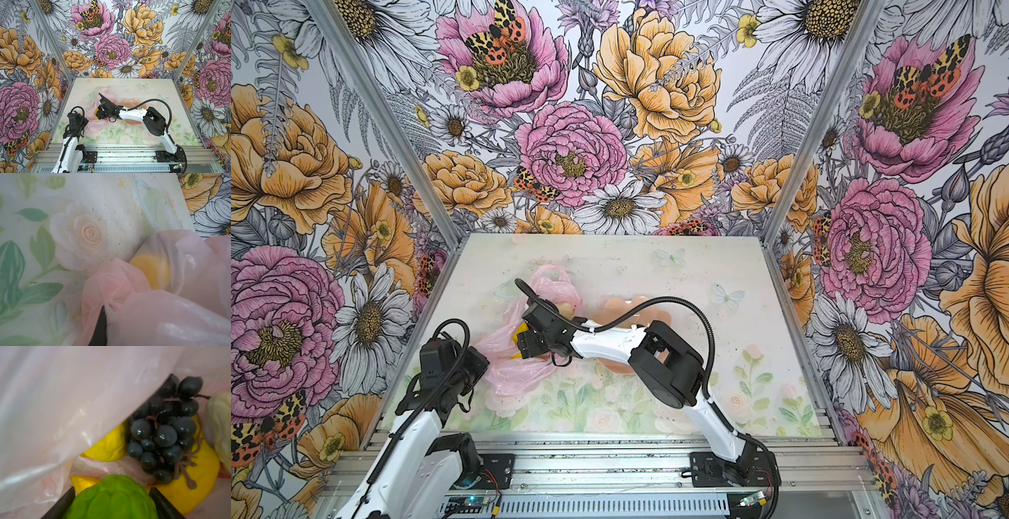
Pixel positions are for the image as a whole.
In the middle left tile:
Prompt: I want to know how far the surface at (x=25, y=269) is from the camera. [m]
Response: 0.102 m

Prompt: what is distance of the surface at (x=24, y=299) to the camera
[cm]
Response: 10.1 cm

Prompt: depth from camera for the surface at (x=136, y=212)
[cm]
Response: 23.0 cm

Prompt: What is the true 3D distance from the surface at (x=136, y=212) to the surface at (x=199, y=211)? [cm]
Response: 40.8 cm

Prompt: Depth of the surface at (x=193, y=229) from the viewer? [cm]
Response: 49.4 cm

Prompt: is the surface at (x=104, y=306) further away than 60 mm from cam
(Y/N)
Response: Y

